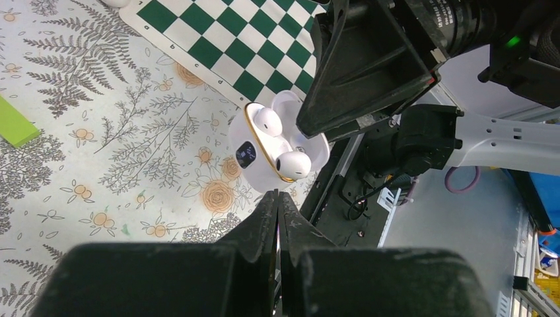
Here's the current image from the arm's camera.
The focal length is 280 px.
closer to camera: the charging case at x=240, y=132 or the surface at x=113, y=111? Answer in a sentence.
Looking at the charging case at x=240, y=132 and the surface at x=113, y=111, the camera sits closer to the charging case at x=240, y=132.
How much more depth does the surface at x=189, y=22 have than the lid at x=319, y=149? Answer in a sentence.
The depth of the surface at x=189, y=22 minus the depth of the lid at x=319, y=149 comes out to 22.6 cm.
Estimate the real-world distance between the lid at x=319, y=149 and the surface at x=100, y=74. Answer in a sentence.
From the lid at x=319, y=149 to the surface at x=100, y=74 it is 29.6 cm.
